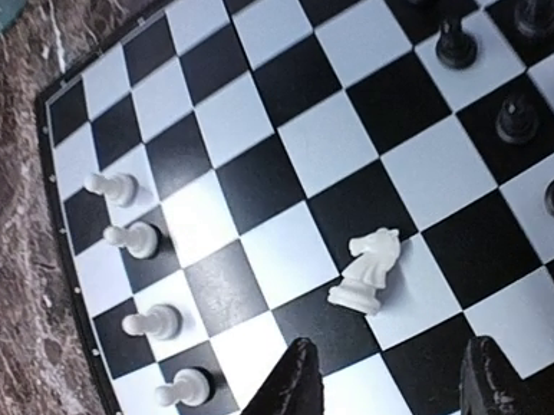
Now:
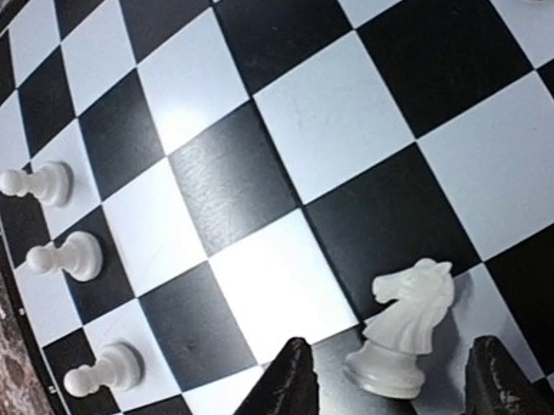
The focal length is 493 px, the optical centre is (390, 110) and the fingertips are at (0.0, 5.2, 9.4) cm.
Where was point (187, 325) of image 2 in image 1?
[218, 287]
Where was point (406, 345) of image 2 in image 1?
[368, 279]
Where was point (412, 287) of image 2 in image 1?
[374, 243]
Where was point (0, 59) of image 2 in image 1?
[74, 99]
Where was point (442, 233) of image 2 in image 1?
[394, 213]
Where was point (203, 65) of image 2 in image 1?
[242, 109]
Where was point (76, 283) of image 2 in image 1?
[133, 260]
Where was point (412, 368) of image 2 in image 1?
[372, 297]
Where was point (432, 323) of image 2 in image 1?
[386, 268]
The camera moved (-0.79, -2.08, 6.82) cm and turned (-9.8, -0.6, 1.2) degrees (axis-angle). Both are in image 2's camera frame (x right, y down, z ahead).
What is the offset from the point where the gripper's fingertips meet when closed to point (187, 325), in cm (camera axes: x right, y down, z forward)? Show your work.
In image 1: (218, 287)
Lens distortion: noticeable, but triangulation still works here
With the camera's turn undone = (218, 287) rotated by (9.8, 0.6, -1.2) degrees = (234, 199)
Shift in y = 199 − 325 = -126 px
Pixels from centre = 199 − 110 = 89 px
Depth = (focal length × move down − pixels from centre × move ahead) / shift = (493 × (-2.08) − 89 × 6.82) / (-126) = (-1025.44 − 606.98) / (-126) = -1632.42 / (-126) = 13.0 cm
Right of the camera ≈ -6.1 cm
Down from the camera ≈ 6.5 cm
Offset = (right, down, depth) − fingertips = (-6.1, 6.5, 13.0) − (0.0, 5.2, 9.4) = (-6.1, 1.3, 3.6) cm
Between the fingers? no
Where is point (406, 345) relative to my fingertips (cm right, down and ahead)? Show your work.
In image 1: (368, 279)
Lens distortion: noticeable, but triangulation still works here
With the camera's turn undone = (368, 279) rotated by (9.8, 0.6, -1.2) degrees = (377, 189)
Shift in y = 189 − 345 = -156 px
Pixels from centre = 189 − 110 = 79 px
Depth = (focal length × move down − pixels from centre × move ahead) / shift = (493 × (-2.08) − 79 × 6.82) / (-156) = (-1025.44 − 538.78) / (-156) = -1564.22 / (-156) = 10.0 cm
Right of the camera ≈ 0.4 cm
Down from the camera ≈ 5.1 cm
Offset = (right, down, depth) − fingertips = (0.4, 5.1, 10.0) − (0.0, 5.2, 9.4) = (0.4, -0.1, 0.6) cm
Between the fingers? maybe
